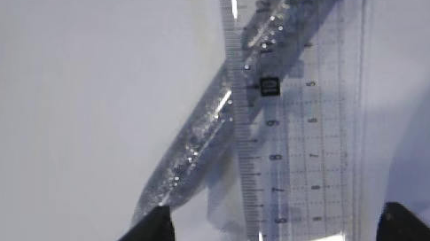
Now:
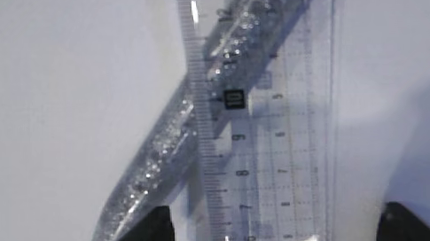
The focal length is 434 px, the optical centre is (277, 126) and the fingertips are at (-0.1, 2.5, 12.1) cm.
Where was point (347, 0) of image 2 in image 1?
out of view
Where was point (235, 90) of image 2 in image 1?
[270, 78]
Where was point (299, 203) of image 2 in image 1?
[328, 187]
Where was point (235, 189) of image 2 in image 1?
[268, 172]
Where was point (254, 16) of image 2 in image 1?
[291, 7]
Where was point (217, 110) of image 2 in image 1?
[253, 97]
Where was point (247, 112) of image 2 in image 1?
[282, 98]
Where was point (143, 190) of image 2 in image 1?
[181, 173]
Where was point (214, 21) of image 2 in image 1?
[252, 12]
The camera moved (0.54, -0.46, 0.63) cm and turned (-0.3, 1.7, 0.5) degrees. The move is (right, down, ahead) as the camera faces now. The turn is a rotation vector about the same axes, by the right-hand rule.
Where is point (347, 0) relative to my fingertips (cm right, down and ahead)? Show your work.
Same point in image 1: out of view, so can't triangulate
Estimated depth ≈ 10.9 cm
Right of the camera = (x − centre x) × depth / focal length = (347 − 277) × 10.9 / 434 = 1.8 cm
Down from the camera = (y − centre y) × depth / focal length = (0 − 126) × 10.9 / 434 = -3.2 cm
From the fingertips = (right, down, depth) − fingertips = (1.8, -3.2, 10.9) − (-0.1, 2.5, 12.1) = (1.9, -5.7, -1.2) cm
If I closed now, would that point be between the fingertips? no
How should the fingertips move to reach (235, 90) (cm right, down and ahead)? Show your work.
Same point in image 1: (270, 78)
Lens distortion: small
Without the rotation = (270, 78) rotated by (0.3, -1.7, -0.5) degrees = (257, 76)
Disparity in x = 257 − 235 = 22 px
Pixels from centre = 257 − 277 = -20 px
Depth = (focal length × move right − pixels from centre × move ahead) / disparity = (434 × 0.54 − (-20) × 0.63) / 22 = (234.36 − (-12.6)) / 22 = 246.96 / 22 = 11.2 cm
Right of the camera = (x − centre x) × depth / focal length = (235 − 277) × 11.2 / 434 = -1.1 cm
Down from the camera = (y − centre y) × depth / focal length = (90 − 126) × 11.2 / 434 = -0.9 cm
From the fingertips = (right, down, depth) − fingertips = (-1.1, -0.9, 11.2) − (-0.1, 2.5, 12.1) = (-1.0, -3.4, -0.9) cm
If I closed now, would that point be between the fingertips? no
